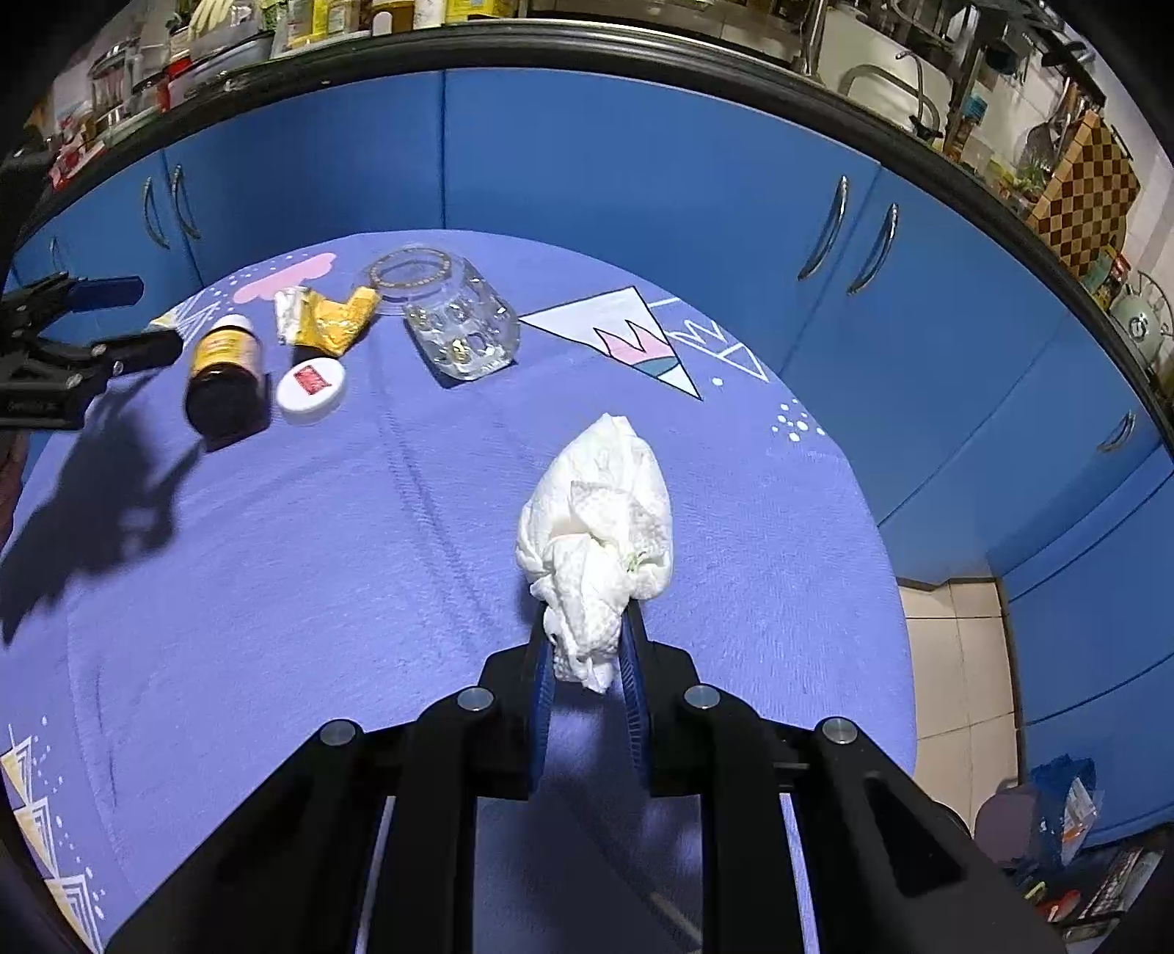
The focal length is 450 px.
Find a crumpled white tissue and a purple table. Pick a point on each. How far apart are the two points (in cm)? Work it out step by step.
Crumpled white tissue: at (597, 529), depth ≈ 11.5 cm
Purple table: at (294, 588), depth ≈ 14.9 cm
Offset across the image ≈ 12.2 cm
Depth offset = 14.9 - 11.5 = 3.4 cm
Straight-line distance = sqrt(offset across the image^2 + depth offset^2) = sqrt(12.2^2 + 3.4^2) = 12.7 cm
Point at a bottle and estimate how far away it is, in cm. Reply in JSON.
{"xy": [223, 375], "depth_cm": 15.2}
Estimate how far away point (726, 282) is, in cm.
38.2
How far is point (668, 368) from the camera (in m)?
0.247
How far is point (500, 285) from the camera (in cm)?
27.0
